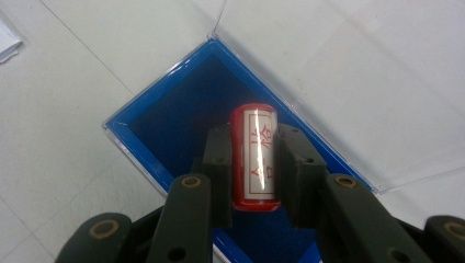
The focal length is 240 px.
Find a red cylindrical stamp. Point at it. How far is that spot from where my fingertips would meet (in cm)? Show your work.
Where the fingertips would meet: at (250, 145), depth ≈ 11.2 cm
Red cylindrical stamp: at (253, 117), depth ≈ 9.4 cm
Forward = object depth − fingertip depth = 9.4 − 11.2 = -1.8 cm
Right of the fingertips ≈ 0.0 cm
Down from the fingertips ≈ -1.2 cm
Distance = √(forward² + right² + down²) = √((-1.8)² + 0.0² + (-1.2)²) = 2.2 cm
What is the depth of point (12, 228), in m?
0.129
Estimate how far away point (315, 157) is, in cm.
7.6
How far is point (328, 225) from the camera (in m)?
0.068
